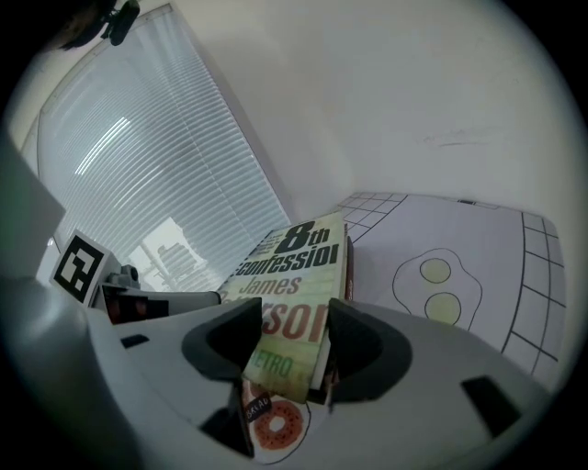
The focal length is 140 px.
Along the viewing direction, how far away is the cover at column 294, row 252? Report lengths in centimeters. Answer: 14 centimeters
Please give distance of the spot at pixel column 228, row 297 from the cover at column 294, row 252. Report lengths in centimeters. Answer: 9 centimeters
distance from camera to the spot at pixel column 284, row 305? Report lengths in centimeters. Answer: 10 centimeters
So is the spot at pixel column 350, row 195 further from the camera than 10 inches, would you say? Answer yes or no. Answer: Yes
